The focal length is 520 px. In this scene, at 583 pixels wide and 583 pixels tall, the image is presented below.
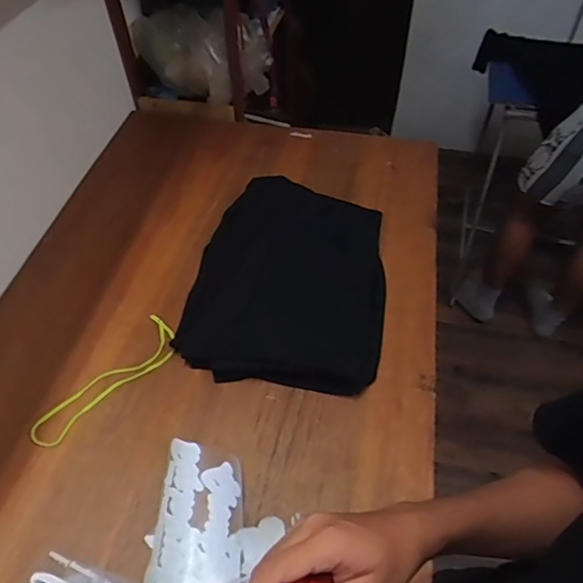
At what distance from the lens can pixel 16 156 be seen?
5.398 ft

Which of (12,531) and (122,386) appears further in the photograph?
(122,386)

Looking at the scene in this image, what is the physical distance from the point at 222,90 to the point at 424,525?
131.3 centimetres

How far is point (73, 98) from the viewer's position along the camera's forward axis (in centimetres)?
152.8

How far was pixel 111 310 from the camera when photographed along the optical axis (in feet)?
3.430

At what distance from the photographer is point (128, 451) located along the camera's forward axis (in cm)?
87.7

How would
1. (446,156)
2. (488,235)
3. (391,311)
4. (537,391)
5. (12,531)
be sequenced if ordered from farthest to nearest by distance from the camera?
(446,156) > (488,235) > (537,391) > (391,311) > (12,531)

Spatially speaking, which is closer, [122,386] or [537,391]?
[122,386]

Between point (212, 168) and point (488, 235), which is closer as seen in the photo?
point (212, 168)

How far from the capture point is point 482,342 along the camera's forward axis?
2009 mm

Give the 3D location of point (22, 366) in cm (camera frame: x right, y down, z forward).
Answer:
(-49.5, 13.9, 95.0)

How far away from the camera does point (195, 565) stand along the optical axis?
0.764m

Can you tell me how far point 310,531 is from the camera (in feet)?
1.135

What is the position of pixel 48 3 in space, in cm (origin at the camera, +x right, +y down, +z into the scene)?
(-62.8, -74.3, 133.5)

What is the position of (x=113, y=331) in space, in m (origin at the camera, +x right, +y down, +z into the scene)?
(-0.354, 0.080, 1.028)

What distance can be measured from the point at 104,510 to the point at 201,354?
0.305 m

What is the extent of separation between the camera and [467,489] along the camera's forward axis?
64.14 inches

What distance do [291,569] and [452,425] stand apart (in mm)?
1558

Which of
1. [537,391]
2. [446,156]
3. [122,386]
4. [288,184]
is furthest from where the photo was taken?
[446,156]

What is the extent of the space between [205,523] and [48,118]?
4.344 ft

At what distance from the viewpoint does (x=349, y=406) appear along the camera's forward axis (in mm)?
934

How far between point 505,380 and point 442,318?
332mm

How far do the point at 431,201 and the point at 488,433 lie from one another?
87.0 centimetres
